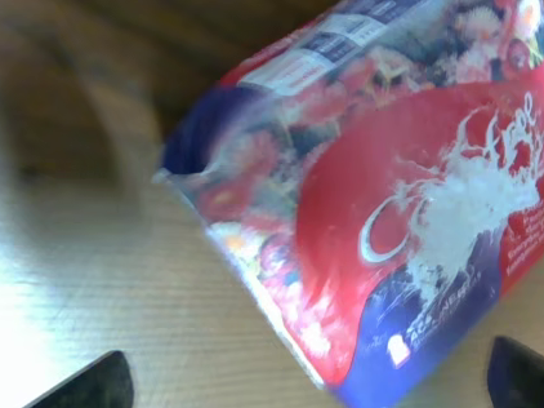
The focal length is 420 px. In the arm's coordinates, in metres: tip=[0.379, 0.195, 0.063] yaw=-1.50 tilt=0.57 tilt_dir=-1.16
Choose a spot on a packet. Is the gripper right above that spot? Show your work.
Packet: at (406, 217)
Spot straight below the gripper: (200, 282)
Error right in the picture ~ 0.041 m
Error up in the picture ~ 0.031 m
Picture right, in the arm's axes = (cos(yaw), sin(yaw)) = (cos(-1.50), sin(-1.50)) = (0.071, -0.997)
Picture up, in the arm's axes = (-sin(yaw), cos(yaw)) = (0.997, 0.071)
Move = error right * picture right + error up * picture up = 0.041 * (0.071, -0.997) + 0.031 * (0.997, 0.071) = (0.034, -0.039) m
Target = tip + move = (0.379, 0.195) + (0.034, -0.039) = (0.413, 0.156) m
Distance to move = sqrt(0.034**2 + (-0.039)**2) = 0.052 m
Lined up (within 0.02 m)? 0.052 >= 0.02, so no
